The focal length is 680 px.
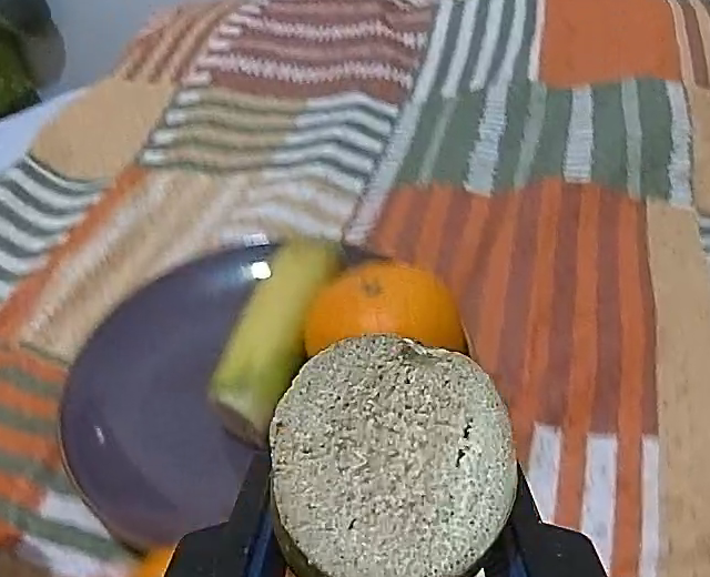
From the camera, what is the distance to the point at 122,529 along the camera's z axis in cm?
25.1

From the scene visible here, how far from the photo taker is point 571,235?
1.221 ft

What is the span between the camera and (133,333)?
0.34m

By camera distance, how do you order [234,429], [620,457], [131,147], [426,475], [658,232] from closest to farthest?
[426,475] < [620,457] < [234,429] < [658,232] < [131,147]

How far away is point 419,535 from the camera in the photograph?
8.4 centimetres

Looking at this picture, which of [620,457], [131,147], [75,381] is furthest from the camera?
[131,147]

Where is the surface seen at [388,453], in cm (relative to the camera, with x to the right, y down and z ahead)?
(0.4, 2.2, 9.0)

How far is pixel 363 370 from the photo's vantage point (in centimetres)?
9.7

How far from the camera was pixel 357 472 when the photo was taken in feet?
0.29

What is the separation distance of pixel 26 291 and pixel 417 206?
251 millimetres

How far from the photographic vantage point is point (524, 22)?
561mm

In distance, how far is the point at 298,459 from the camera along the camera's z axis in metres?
0.09

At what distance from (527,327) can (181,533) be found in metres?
0.19

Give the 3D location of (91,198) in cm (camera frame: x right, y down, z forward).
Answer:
(-19.6, -6.8, 48.2)

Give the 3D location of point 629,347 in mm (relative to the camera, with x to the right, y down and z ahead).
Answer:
(127, 27, 300)

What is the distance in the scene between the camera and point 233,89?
0.56 m

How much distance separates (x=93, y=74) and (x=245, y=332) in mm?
1559

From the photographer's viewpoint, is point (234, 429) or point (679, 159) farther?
point (679, 159)

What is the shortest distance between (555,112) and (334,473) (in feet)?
1.38

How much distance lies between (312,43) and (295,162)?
181 millimetres

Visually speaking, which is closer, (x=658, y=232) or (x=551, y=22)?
(x=658, y=232)

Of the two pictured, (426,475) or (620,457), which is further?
(620,457)

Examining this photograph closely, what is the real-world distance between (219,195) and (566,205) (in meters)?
0.23
